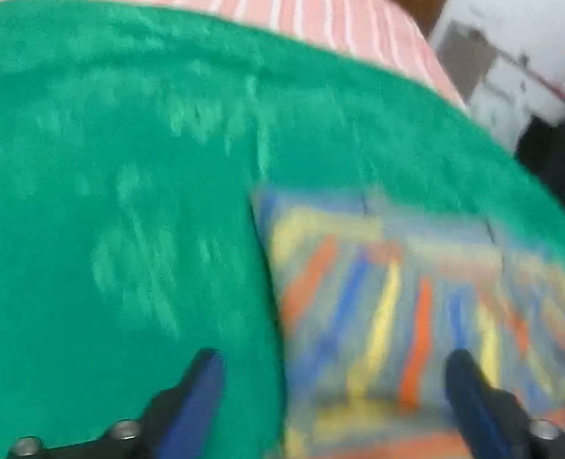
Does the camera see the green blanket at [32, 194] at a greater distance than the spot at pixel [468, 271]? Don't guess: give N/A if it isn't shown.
No
